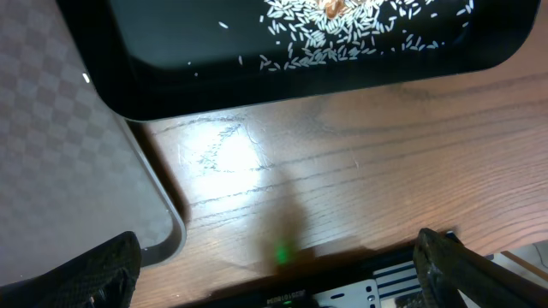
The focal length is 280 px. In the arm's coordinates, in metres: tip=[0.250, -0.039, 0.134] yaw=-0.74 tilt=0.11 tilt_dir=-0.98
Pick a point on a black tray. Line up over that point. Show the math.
Black tray: pixel (139, 37)
Going straight down, the gripper lands at: (253, 116)
Error right in the picture ~ -0.076 m
Error up in the picture ~ 0.061 m
Picture right, in the arm's axes = (cos(yaw), sin(yaw)) = (cos(-0.74), sin(-0.74)) = (0.738, -0.674)
Picture up, in the arm's axes = (-sin(yaw), cos(yaw)) = (0.674, 0.738)
Move = error right * picture right + error up * picture up = -0.076 * (0.738, -0.674) + 0.061 * (0.674, 0.738) = (-0.015, 0.096) m
Target = tip + move = (0.250, -0.039) + (-0.015, 0.096) = (0.235, 0.057) m
Distance to move = sqrt((-0.015)**2 + 0.096**2) = 0.097 m
Lined up to begin with (within 0.02 m)? 0.097 >= 0.02, so no
